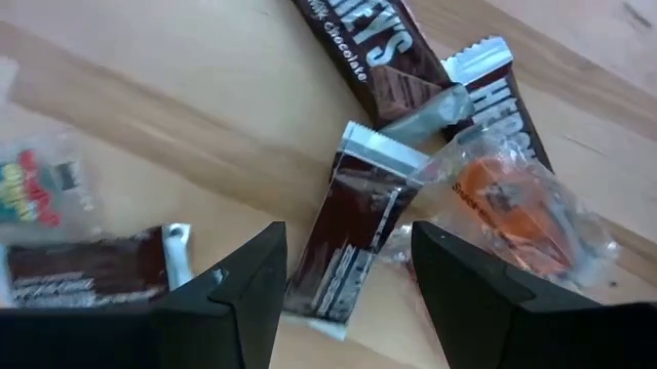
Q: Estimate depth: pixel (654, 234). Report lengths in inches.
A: Approx. 4.8 inches
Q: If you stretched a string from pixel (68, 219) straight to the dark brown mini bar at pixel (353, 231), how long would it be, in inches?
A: Approx. 4.2 inches
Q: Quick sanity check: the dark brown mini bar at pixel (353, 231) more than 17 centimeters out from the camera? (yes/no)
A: No
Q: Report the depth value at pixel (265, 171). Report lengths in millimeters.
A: Approx. 120 millimeters
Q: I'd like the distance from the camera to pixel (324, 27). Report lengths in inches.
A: Approx. 4.0 inches
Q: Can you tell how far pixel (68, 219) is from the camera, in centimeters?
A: Approx. 12.4 centimeters
